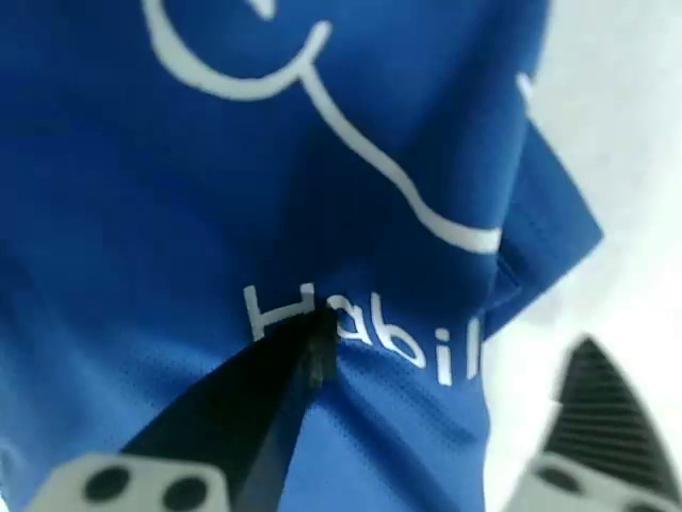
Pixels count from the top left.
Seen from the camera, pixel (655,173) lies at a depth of 0.100 m.
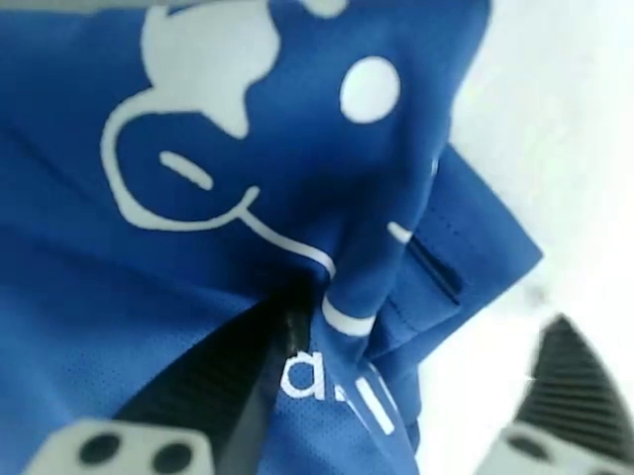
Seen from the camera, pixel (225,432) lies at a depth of 0.081 m.
